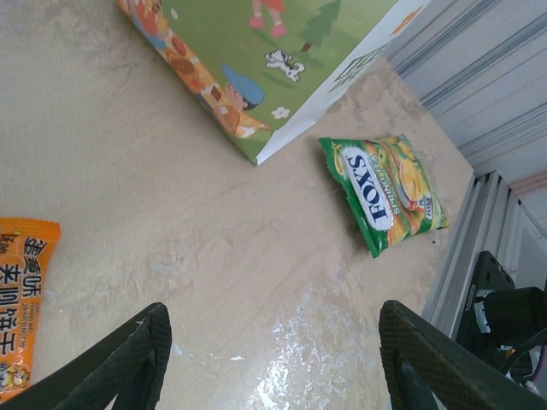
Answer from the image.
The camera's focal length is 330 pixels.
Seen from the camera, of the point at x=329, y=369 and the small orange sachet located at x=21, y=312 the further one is the point at x=329, y=369.
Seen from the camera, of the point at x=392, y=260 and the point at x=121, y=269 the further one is the point at x=392, y=260.
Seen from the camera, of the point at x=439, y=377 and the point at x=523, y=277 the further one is the point at x=523, y=277.
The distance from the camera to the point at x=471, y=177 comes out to 58cm.
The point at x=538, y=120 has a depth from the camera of 53cm.
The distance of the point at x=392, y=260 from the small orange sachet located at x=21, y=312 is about 33cm.
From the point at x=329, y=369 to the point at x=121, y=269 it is 19cm.
